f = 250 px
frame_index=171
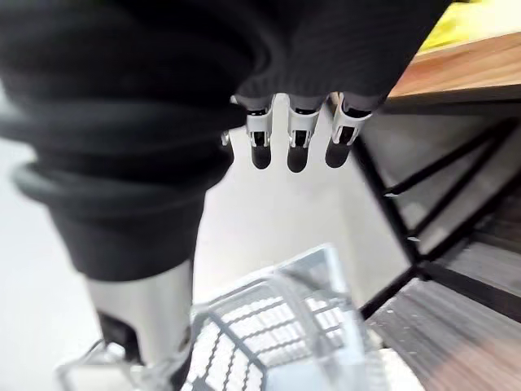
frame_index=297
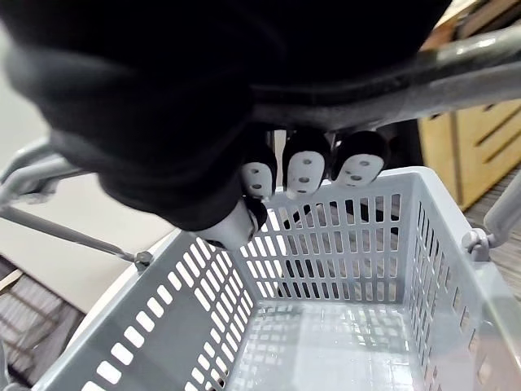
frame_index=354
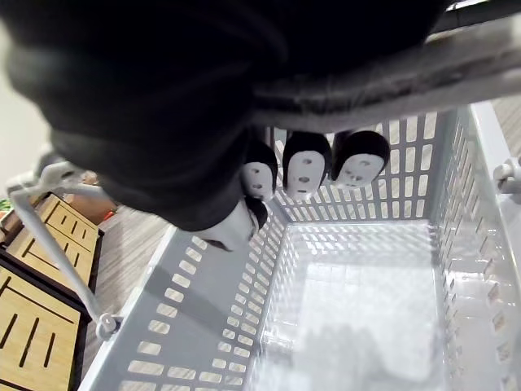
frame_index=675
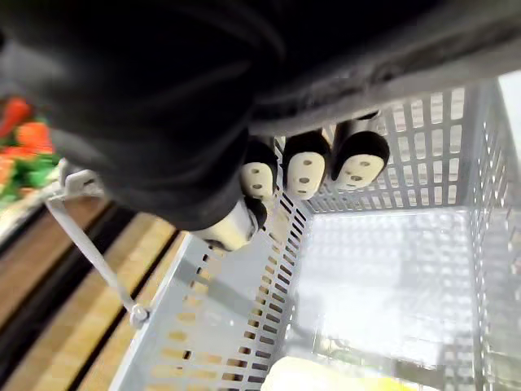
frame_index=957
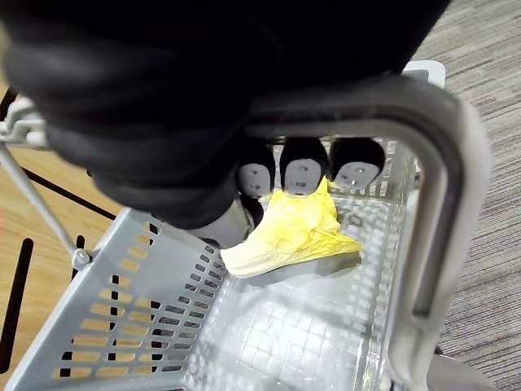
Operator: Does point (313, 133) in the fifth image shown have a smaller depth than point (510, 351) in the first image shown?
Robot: yes
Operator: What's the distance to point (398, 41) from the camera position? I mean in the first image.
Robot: 7.2 cm
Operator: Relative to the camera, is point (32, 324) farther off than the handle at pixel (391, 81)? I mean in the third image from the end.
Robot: yes
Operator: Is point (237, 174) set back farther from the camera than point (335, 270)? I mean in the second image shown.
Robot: no
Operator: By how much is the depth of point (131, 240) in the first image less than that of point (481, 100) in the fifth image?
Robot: 64.2 cm
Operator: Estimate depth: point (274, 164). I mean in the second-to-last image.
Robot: 9.4 cm
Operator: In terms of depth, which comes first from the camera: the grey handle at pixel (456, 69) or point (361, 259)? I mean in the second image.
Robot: the grey handle at pixel (456, 69)
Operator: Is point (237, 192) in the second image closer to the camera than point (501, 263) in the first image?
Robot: yes
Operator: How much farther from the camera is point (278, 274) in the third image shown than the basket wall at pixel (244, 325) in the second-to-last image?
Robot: 8.9 cm
